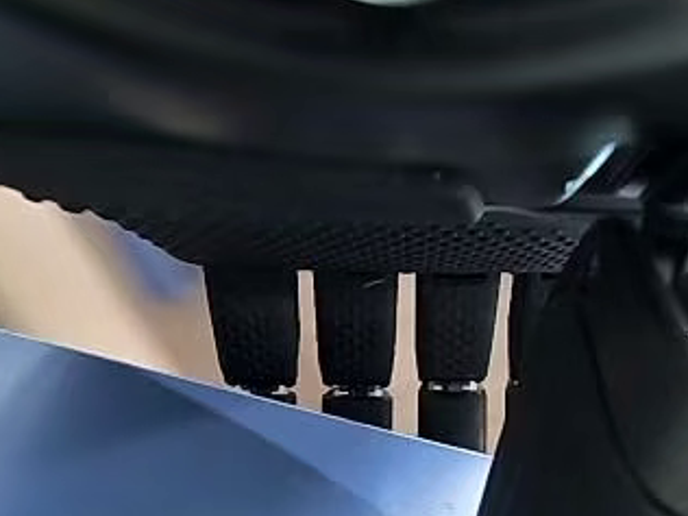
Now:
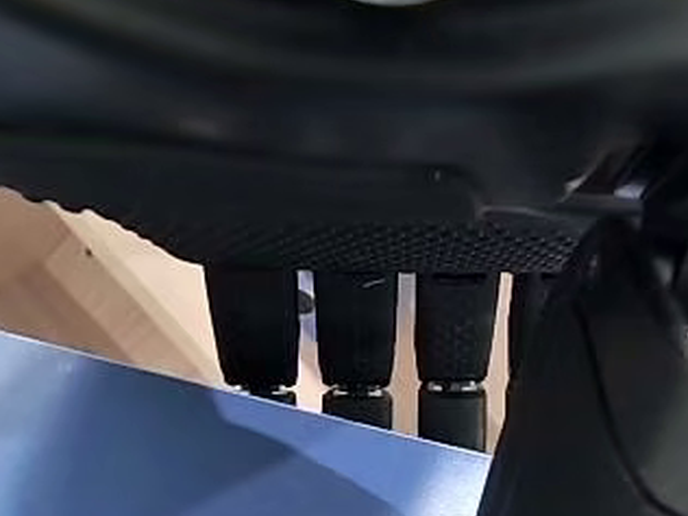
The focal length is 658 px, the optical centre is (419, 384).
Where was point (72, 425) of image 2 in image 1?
on the gripper
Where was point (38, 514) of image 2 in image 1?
moved
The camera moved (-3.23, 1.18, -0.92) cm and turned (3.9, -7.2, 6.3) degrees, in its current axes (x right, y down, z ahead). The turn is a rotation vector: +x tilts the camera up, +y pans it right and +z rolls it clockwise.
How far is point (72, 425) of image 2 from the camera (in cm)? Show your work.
In image 1: it moves with the camera, so can't triangulate
Depth ≈ 10.4 cm
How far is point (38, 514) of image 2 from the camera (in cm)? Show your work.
In image 1: it moved, so can't triangulate
Depth ≈ 9.1 cm
